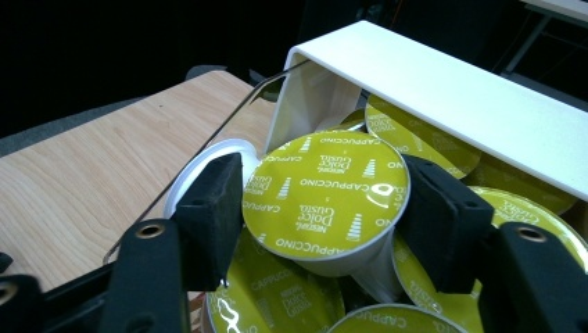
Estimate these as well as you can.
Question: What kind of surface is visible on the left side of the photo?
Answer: A light wood-grain tabletop

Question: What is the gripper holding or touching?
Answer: The gripper has a coffee capsule with a yellow-green lid between its fingers.

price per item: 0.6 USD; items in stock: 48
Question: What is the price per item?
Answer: 0.6 USD

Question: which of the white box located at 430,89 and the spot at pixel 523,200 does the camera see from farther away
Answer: The white box located at 430,89

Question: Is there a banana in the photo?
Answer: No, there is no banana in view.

